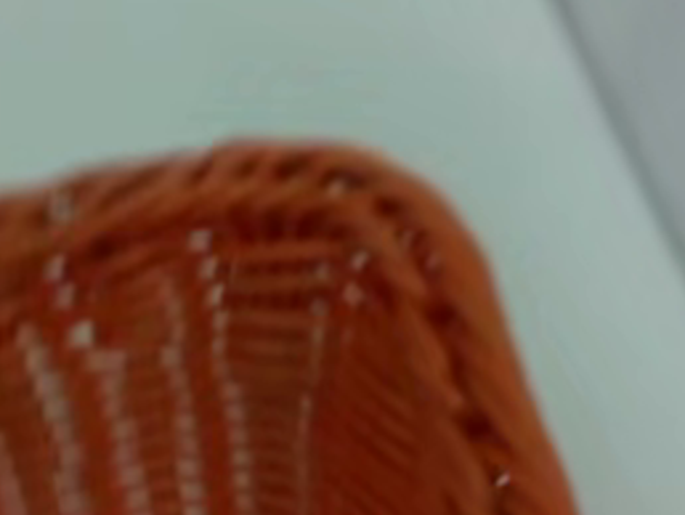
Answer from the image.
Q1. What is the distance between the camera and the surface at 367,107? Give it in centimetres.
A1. It's 44.5 centimetres away.

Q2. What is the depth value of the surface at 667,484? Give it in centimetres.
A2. It's about 37.5 centimetres away.

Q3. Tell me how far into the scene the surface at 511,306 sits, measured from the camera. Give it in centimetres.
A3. Depth: 40.4 centimetres.

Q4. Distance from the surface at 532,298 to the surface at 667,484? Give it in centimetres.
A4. Roughly 6.0 centimetres.

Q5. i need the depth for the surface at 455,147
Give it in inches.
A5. 17.4 inches from the camera.

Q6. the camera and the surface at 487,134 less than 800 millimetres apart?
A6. Yes.

